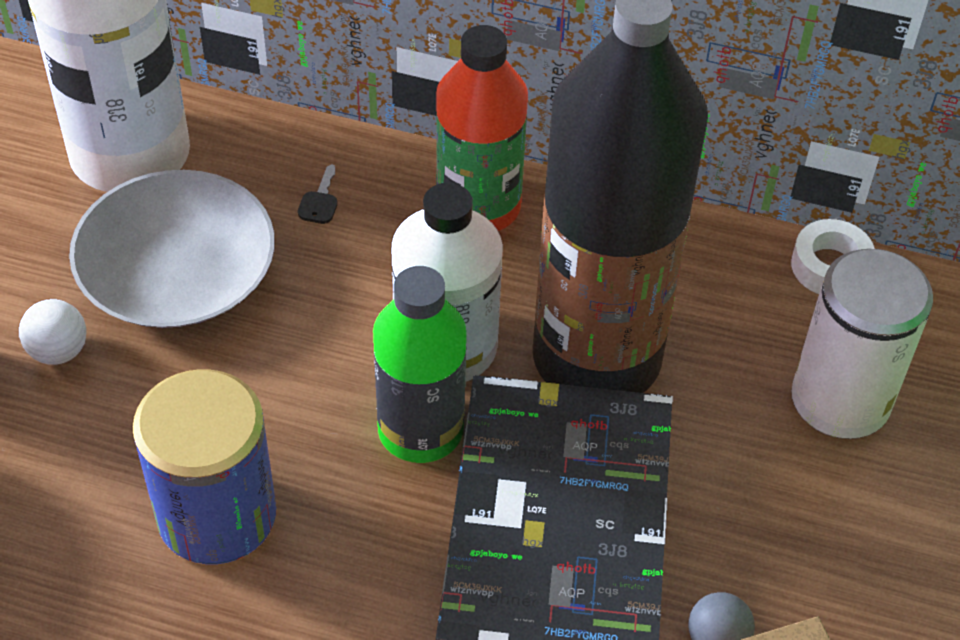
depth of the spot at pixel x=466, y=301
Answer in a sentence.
As far as I can tell, the spot at pixel x=466, y=301 is 41.0 in from the camera.

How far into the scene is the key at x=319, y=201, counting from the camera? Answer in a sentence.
From where the picture was taken, the key at x=319, y=201 is about 47.2 in away.

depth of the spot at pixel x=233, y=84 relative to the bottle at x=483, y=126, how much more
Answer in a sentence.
Seen from the camera, the spot at pixel x=233, y=84 lies further off than the bottle at x=483, y=126 by about 18.4 in.

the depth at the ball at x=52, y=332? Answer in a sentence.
The z-distance from the camera to the ball at x=52, y=332 is 42.6 in.

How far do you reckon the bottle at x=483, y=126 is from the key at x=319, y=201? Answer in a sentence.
The vector from the bottle at x=483, y=126 to the key at x=319, y=201 has a length of 6.3 in.

